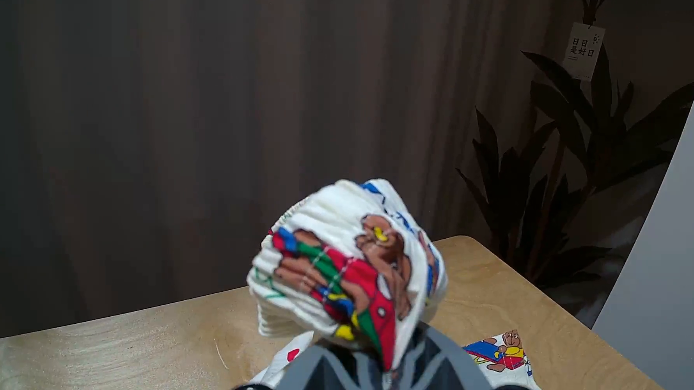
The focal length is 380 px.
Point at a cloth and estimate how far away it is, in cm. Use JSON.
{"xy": [345, 268], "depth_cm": 9.8}
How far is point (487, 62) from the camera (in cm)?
105.8
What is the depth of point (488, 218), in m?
1.090
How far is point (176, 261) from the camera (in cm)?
86.9
